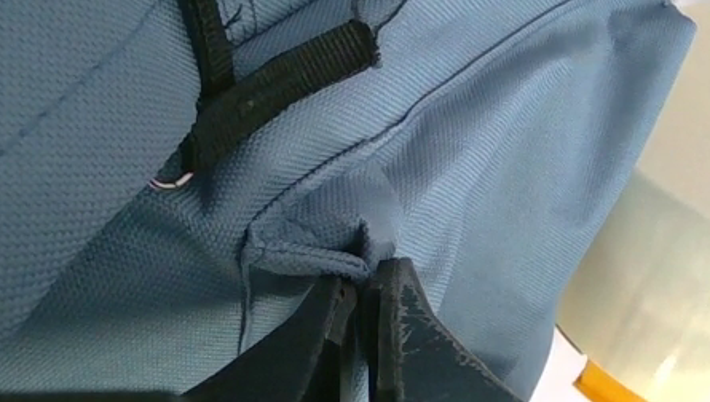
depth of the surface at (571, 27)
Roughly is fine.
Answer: 0.19 m
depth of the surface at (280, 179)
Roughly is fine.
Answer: 0.13 m
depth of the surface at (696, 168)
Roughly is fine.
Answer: 0.35 m
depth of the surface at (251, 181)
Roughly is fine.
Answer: 0.13 m
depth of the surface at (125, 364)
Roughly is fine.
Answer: 0.12 m
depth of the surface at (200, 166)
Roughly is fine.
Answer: 0.12 m
